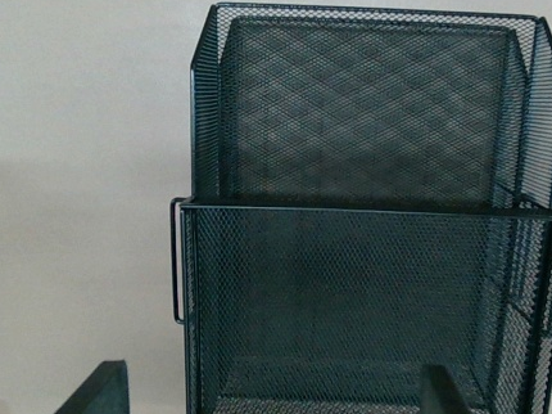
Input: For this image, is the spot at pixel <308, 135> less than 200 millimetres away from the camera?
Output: No.
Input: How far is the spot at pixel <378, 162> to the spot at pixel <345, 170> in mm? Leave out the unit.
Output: 30
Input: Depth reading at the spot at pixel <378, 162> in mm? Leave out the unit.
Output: 446
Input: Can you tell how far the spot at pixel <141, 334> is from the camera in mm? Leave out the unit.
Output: 507
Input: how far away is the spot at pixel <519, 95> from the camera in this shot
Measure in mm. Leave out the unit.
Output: 379
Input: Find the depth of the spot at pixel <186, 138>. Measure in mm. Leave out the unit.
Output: 460
